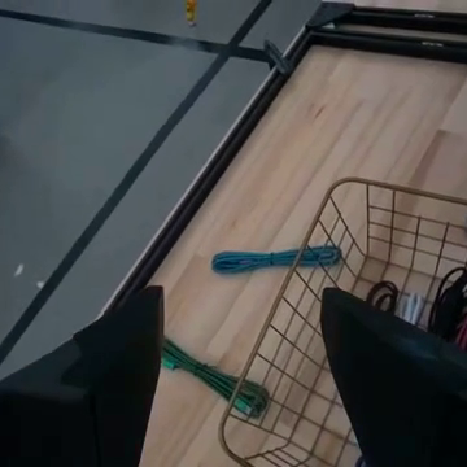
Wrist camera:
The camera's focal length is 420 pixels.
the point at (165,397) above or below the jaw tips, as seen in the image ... below
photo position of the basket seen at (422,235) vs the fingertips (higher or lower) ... higher
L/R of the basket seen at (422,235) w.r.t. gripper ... right
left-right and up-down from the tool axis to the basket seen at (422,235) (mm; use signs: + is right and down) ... [231, 106]
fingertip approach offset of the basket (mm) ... 356
